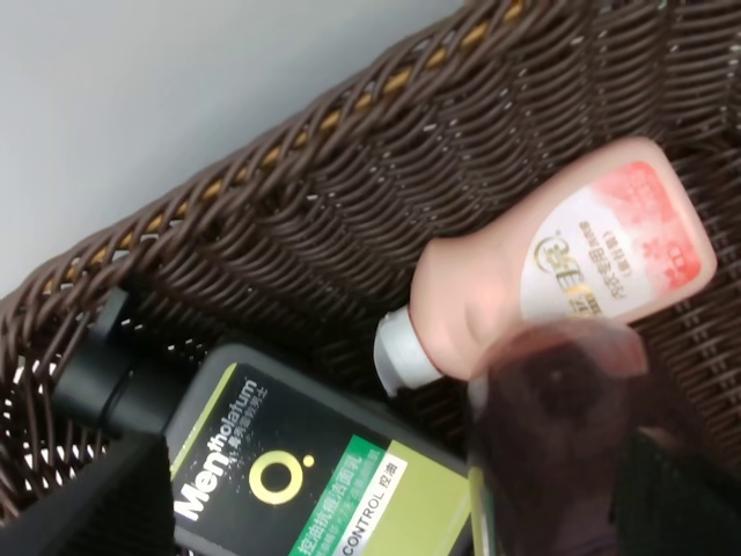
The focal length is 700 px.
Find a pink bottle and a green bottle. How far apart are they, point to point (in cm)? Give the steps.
Pink bottle: pixel (556, 261), depth ≈ 22.2 cm
Green bottle: pixel (291, 488), depth ≈ 21.3 cm
Difference in the image plane ≈ 10.7 cm
Depth difference = 22.2 − 21.3 = 0.9 cm
Distance = √(difference in the image plane² + depth difference²) = √(10.7² + 0.9²) = 10.7 cm
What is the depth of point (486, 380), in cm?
21.0
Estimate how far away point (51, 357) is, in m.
0.23
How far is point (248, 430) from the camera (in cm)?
21.1
